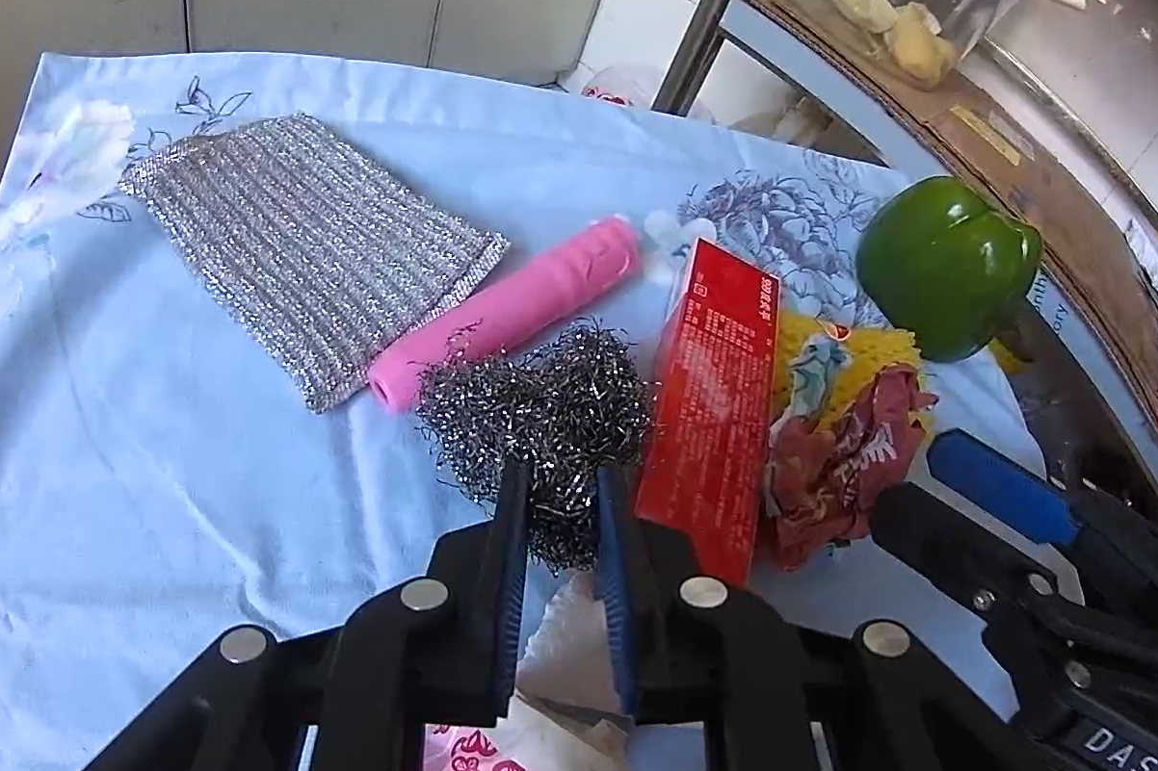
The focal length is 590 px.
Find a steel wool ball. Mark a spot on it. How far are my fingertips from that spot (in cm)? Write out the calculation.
Where the fingertips would meet: at (562, 487), depth: about 13.1 cm
Steel wool ball: at (541, 413), depth: about 15.4 cm
Ahead = object depth - fingertip depth = 15.4 - 13.1 = 2.3 cm
Right of the fingertips: about -0.5 cm
Down from the fingertips: about -1.4 cm
Distance = sqrt(ahead^2 + right^2 + down^2) = sqrt(2.3^2 + (-0.5)^2 + (-1.4)^2) = 2.7 cm
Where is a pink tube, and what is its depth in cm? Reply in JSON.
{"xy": [510, 308], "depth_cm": 19.0}
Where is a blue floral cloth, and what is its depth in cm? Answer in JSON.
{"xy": [89, 449], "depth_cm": 13.6}
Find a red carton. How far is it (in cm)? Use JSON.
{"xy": [715, 395], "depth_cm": 18.7}
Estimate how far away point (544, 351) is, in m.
0.171
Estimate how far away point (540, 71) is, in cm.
112.6
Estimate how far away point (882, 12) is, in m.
0.460
